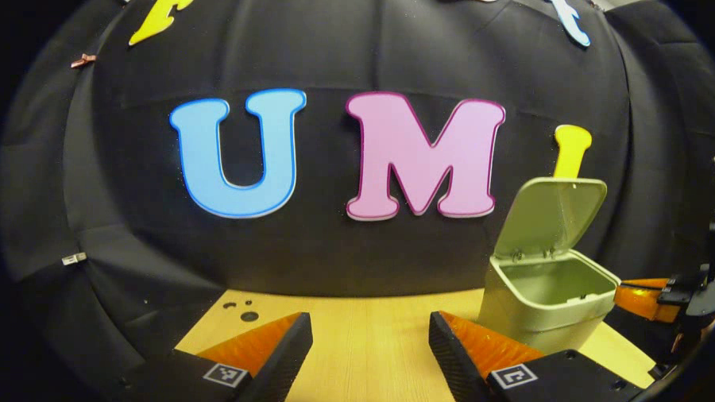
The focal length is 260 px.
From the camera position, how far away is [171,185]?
51.0cm

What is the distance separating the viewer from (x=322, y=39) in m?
0.42

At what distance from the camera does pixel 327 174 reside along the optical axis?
1.706ft

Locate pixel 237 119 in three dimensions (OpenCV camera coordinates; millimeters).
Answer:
(-254, -193, 467)

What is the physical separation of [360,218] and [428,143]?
0.769ft

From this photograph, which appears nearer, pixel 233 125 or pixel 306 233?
pixel 233 125

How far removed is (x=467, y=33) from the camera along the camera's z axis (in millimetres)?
412

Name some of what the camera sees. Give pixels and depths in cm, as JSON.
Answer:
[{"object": "pale green garbage bin", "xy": [543, 317], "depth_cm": 21.6}, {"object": "wooden table", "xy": [367, 387], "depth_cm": 36.7}]

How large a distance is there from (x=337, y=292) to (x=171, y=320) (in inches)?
22.82

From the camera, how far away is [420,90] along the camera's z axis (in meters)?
0.46

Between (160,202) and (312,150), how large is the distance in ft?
1.46

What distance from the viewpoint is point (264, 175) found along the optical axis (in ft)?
1.67

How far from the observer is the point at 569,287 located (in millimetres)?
354

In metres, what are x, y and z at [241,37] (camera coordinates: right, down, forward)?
(-0.256, -0.400, 0.399)

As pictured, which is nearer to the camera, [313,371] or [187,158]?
[313,371]

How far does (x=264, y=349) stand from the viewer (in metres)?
0.09

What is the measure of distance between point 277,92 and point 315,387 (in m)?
0.67
